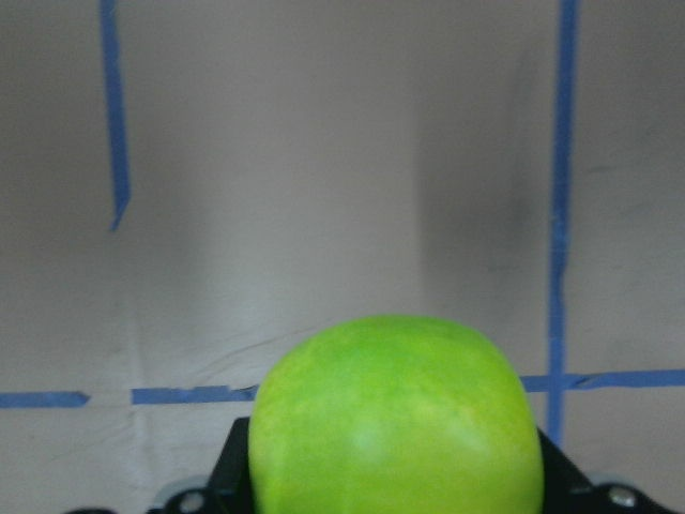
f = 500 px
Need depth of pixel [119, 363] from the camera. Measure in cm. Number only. 29.4
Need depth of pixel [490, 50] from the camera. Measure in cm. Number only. 26.1
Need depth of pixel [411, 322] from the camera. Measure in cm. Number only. 15.1
